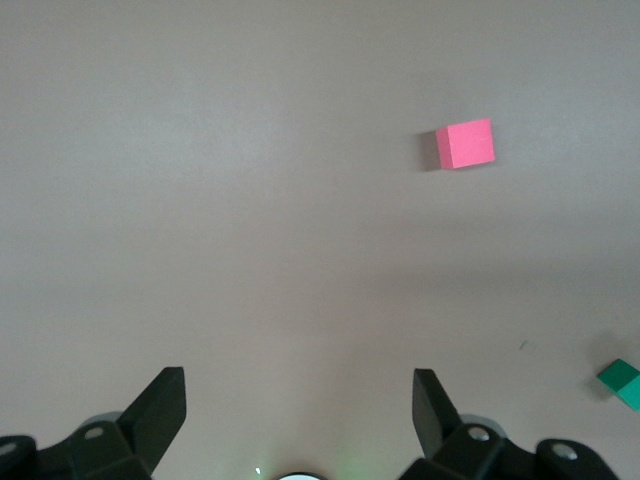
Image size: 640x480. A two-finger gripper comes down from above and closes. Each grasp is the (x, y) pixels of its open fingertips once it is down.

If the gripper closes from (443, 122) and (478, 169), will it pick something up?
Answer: Yes

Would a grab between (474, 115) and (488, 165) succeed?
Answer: Yes

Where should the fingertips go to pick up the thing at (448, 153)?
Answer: [[456, 120], [471, 168]]

